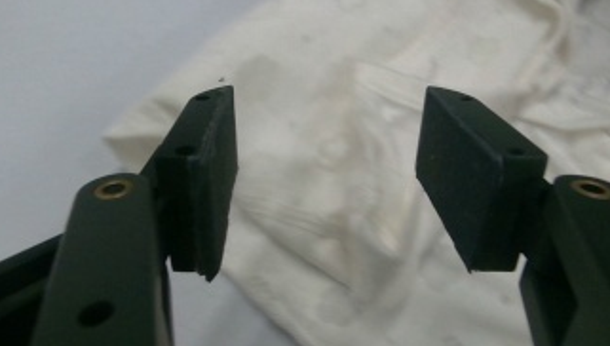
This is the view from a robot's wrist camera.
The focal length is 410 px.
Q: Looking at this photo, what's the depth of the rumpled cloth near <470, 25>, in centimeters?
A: 20.6 centimeters
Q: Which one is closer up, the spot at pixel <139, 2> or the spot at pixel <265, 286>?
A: The spot at pixel <265, 286>
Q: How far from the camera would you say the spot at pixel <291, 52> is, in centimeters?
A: 17.8 centimeters
